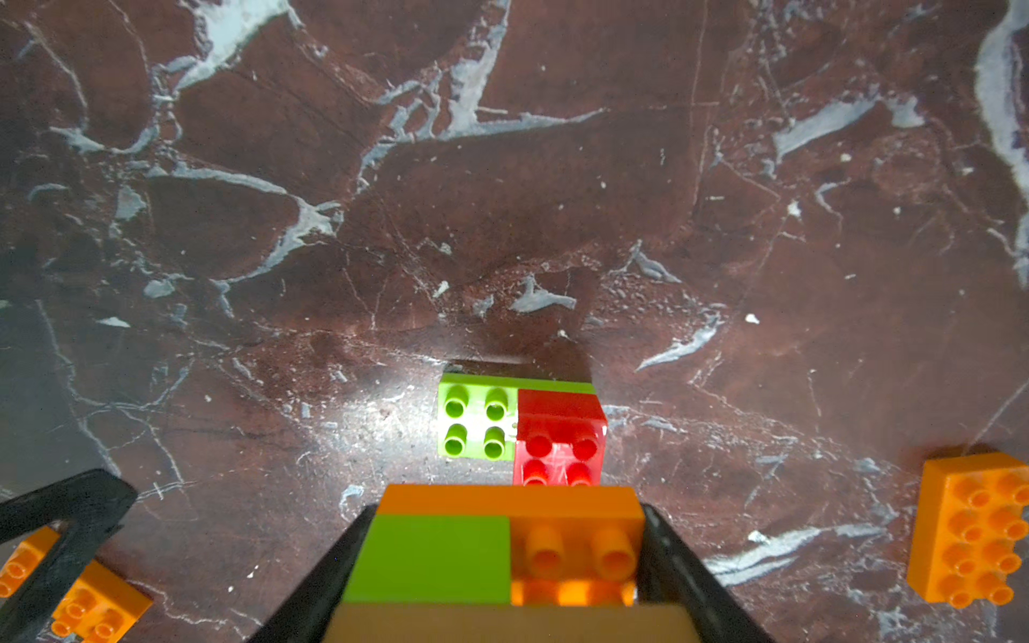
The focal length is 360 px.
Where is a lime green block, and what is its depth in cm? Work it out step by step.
Position in the image: (426, 559)
Edge pixels: (357, 558), (510, 560)
Size in the image = √((510 - 357)² + (560 - 558)²) = 153 px
Physical size ≈ 3.1 cm
Depth = focal length · physical size / size in the image = 360 · 3.1 / 153 = 7.3 cm
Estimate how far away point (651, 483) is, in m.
0.17
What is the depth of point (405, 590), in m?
0.07
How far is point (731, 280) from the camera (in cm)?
14.1
